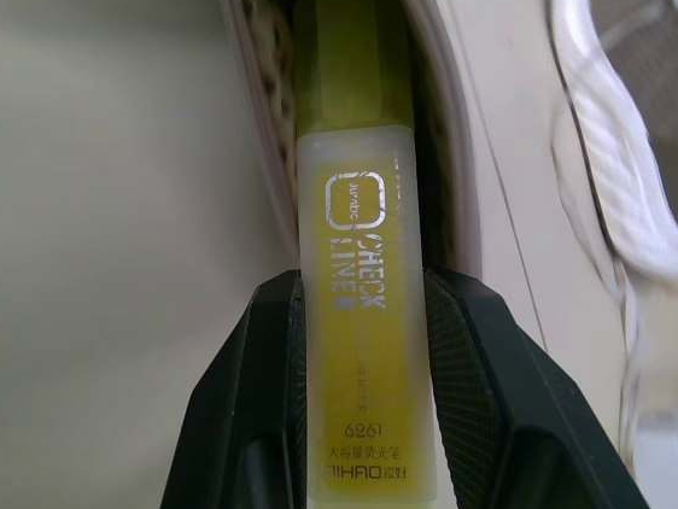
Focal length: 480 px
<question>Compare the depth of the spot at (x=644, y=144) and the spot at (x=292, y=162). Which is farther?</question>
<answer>spot at (x=644, y=144)</answer>
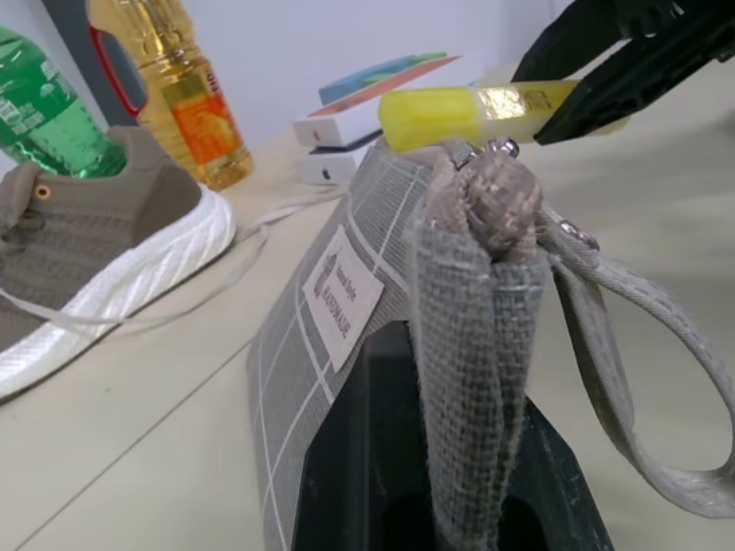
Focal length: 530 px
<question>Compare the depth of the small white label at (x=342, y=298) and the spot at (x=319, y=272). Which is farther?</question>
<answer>spot at (x=319, y=272)</answer>
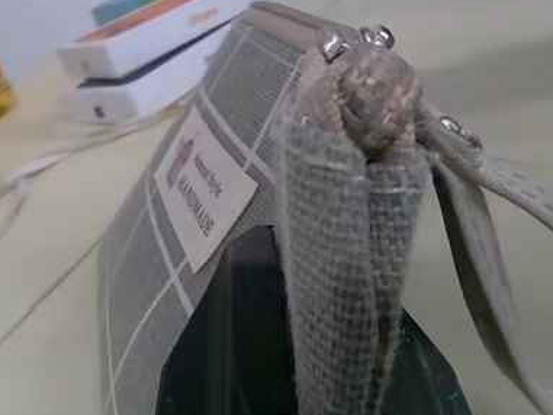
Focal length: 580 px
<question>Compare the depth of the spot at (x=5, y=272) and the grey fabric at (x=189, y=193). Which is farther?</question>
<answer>spot at (x=5, y=272)</answer>
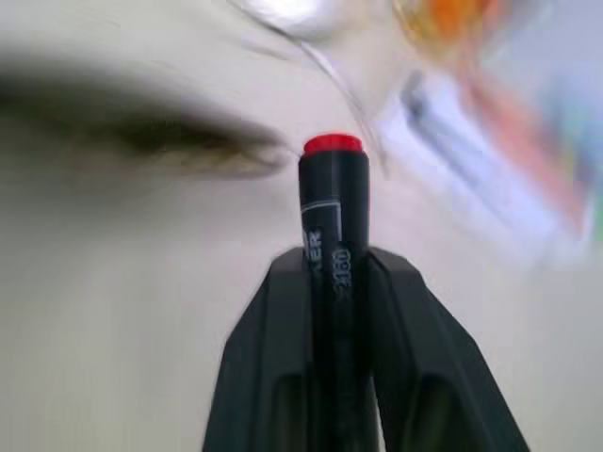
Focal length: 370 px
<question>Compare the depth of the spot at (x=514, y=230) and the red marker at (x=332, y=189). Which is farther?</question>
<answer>spot at (x=514, y=230)</answer>
